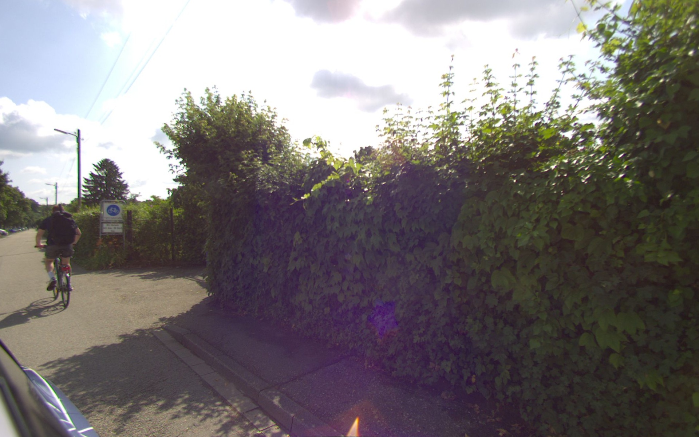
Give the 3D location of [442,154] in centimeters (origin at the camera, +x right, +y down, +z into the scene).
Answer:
(77, -48, 284)

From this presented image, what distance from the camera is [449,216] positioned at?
2717 millimetres

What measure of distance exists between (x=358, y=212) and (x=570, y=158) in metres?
1.84

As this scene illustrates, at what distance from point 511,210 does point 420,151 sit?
0.89 m

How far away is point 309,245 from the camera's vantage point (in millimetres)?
4113

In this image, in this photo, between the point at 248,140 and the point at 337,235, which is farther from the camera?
the point at 248,140

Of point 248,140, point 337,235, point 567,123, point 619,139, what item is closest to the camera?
point 619,139

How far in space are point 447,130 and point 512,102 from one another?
0.50 metres

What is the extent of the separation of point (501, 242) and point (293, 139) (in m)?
3.07

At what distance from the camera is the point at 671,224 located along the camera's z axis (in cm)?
184

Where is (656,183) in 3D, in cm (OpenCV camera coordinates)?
(151, -16, 176)

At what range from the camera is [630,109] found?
205 cm

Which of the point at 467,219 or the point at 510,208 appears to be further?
the point at 467,219

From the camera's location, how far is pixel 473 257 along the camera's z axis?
2.65 m

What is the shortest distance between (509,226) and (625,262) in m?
0.65

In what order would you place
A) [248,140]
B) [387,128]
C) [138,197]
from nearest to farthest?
[387,128] → [248,140] → [138,197]

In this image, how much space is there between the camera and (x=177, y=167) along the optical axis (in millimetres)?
5977

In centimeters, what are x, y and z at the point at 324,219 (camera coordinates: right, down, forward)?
(-22, 2, 410)

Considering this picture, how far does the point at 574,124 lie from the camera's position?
2328mm

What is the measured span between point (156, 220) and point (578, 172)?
1256 centimetres

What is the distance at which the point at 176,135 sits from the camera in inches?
226

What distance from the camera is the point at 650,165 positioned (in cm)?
176

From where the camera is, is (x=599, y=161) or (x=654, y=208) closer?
(x=654, y=208)
